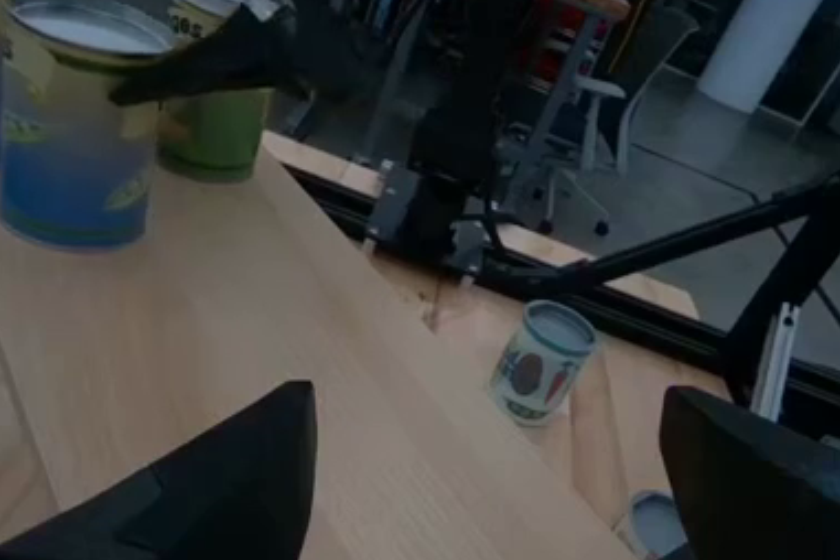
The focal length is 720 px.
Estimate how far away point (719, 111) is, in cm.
521.7
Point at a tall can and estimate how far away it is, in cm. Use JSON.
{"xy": [210, 124], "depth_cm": 41.1}
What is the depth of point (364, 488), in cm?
26.8
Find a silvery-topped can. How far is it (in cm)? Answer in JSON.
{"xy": [550, 349], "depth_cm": 54.7}
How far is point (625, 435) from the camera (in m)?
0.627
